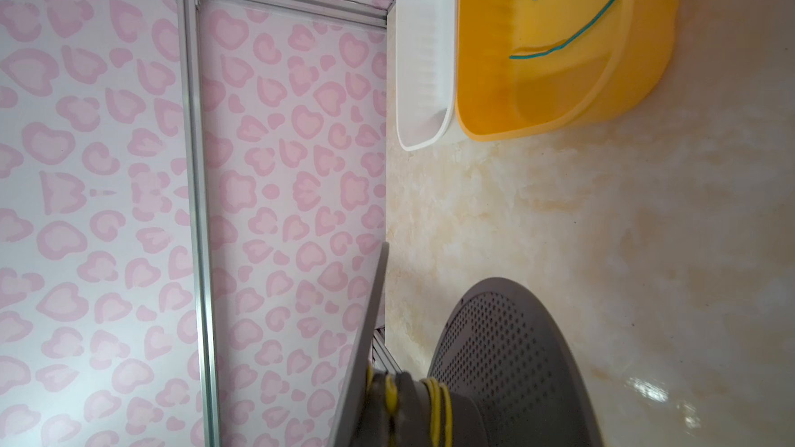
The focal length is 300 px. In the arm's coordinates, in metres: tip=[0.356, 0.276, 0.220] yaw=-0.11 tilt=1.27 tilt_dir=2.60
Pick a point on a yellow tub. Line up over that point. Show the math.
Yellow tub: pixel (620, 62)
Where the gripper would land: (745, 309)
Error right in the picture ≈ -0.028 m
Error up in the picture ≈ 0.124 m
Picture right, in the arm's axes = (cos(yaw), sin(yaw)) = (cos(-0.11), sin(-0.11)) = (0.994, -0.110)
Picture up, in the arm's axes = (-sin(yaw), cos(yaw)) = (0.110, 0.994)
Move = error right × picture right + error up × picture up = -0.028 × (0.994, -0.110) + 0.124 × (0.110, 0.994) = (-0.014, 0.126) m
New position = tip + move = (0.356, 0.276) + (-0.014, 0.126) = (0.342, 0.402) m
Length of the move = √((-0.014)² + 0.126²) = 0.127 m
Lined up before moving (within 0.02 m)? 0.127 ≥ 0.02, so no
